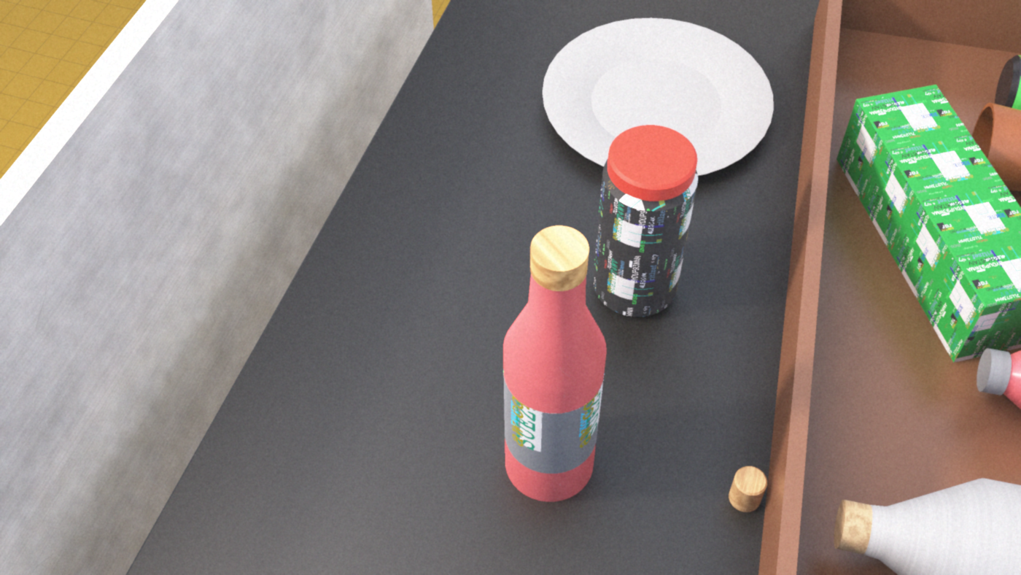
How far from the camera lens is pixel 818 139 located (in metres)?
0.84

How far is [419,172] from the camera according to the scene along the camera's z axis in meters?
0.92

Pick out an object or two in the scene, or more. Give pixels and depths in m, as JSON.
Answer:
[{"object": "plate", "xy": [658, 89], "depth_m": 0.972}, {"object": "cylinder", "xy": [747, 489], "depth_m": 0.718}]

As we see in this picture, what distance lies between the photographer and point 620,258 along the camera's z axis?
30.60 inches

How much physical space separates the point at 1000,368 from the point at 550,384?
0.33 metres

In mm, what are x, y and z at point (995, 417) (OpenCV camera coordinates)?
(337, 90, 776)

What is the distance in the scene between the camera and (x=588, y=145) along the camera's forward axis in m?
0.92

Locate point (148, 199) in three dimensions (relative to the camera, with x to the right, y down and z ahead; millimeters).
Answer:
(-254, -62, 782)

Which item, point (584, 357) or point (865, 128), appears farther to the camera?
point (865, 128)

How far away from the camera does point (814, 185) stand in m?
0.81

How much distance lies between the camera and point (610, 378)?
800mm

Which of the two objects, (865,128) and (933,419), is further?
(865,128)

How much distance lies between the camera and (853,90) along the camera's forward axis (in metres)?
0.97

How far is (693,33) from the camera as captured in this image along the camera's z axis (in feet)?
3.29

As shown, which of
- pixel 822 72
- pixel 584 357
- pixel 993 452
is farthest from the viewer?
pixel 822 72

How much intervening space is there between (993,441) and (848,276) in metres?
0.16

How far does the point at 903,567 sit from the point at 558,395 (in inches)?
9.09

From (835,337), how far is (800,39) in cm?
33.1
